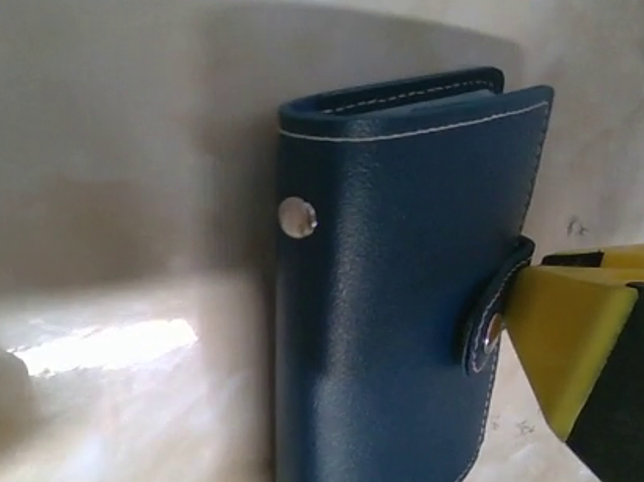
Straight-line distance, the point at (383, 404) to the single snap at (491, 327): 3.6 centimeters.
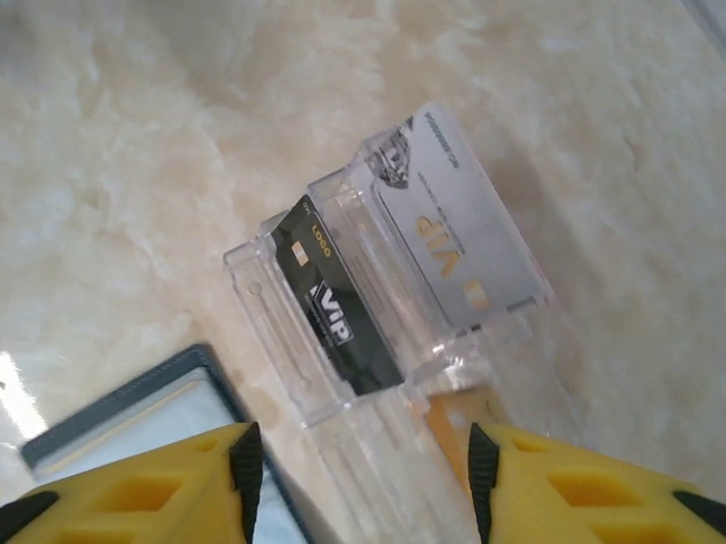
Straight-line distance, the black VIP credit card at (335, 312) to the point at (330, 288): 1.2 centimeters.
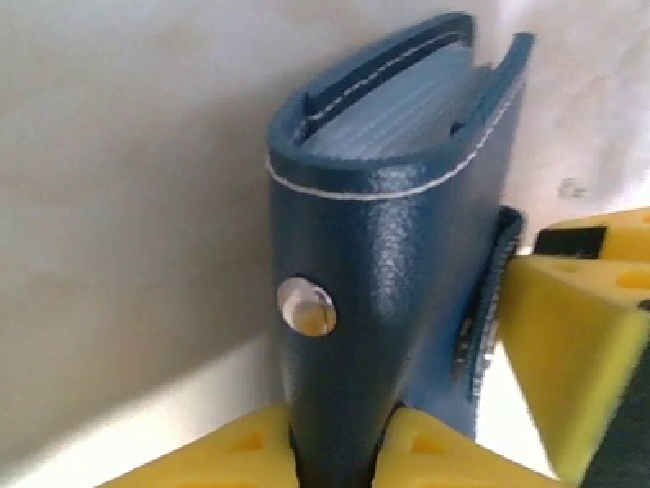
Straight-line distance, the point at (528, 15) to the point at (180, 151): 8.3 centimeters.
